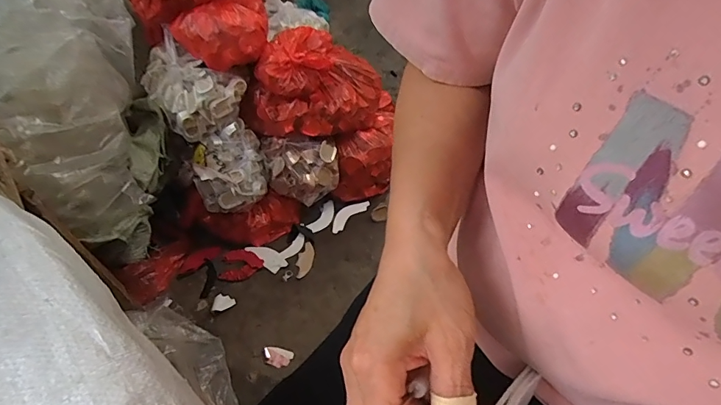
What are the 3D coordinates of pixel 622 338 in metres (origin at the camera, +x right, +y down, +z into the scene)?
(0.129, 0.068, 0.212)

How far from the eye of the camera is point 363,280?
1066 mm

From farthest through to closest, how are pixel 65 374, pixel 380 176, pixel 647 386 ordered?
pixel 380 176, pixel 65 374, pixel 647 386

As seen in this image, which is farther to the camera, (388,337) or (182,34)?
(182,34)

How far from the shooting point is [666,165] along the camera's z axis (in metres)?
0.17

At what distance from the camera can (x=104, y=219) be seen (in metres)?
0.84

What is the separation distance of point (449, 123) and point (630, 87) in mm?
129

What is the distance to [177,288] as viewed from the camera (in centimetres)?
105.5

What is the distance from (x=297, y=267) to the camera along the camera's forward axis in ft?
3.60

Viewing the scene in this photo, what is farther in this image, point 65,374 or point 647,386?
point 65,374

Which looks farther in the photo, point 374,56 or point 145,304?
point 374,56

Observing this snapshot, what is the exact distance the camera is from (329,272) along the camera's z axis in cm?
108.8

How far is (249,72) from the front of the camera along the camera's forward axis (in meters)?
1.09

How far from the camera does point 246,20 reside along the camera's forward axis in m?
0.96

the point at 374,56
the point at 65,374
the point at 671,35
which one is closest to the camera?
the point at 671,35

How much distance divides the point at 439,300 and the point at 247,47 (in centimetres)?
90.9

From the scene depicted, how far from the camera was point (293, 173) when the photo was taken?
1.08 meters

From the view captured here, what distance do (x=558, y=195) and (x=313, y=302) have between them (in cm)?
88.9

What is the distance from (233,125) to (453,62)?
33.08 inches

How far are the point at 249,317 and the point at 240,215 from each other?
0.26 m

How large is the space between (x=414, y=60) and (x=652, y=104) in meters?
0.16

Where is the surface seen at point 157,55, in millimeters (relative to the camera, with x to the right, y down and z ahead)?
(-489, -352, 1015)

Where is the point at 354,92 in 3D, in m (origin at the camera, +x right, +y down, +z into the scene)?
(-0.016, -0.283, 1.106)
